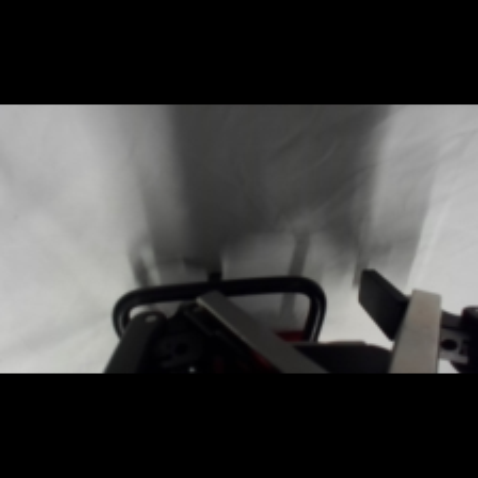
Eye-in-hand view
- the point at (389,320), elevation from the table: 0.048 meters
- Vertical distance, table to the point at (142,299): 0.021 meters
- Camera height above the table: 0.137 meters
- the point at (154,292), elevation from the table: 0.019 meters
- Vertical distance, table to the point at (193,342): 0.061 meters
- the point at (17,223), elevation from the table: 0.000 meters
